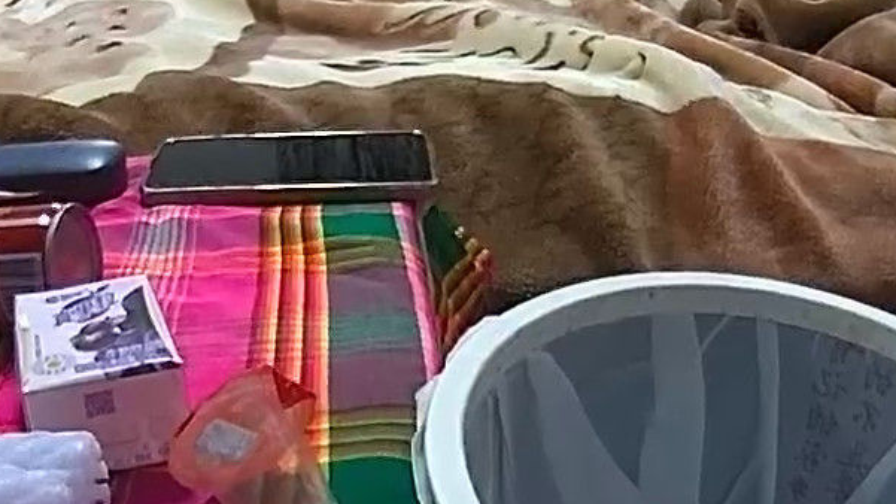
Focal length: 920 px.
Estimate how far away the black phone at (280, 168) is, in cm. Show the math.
Actual size ≈ 15.6 cm
Edges: (147, 171), (431, 165)
Size in the image = √((431 − 147)² + (171 − 165)²) = 284 px
Distance from the camera = focal length × actual size / size in the image = 920 × 15.6 / 284 = 50.5 cm
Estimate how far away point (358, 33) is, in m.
1.050
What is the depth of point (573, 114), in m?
0.709
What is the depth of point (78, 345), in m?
0.284
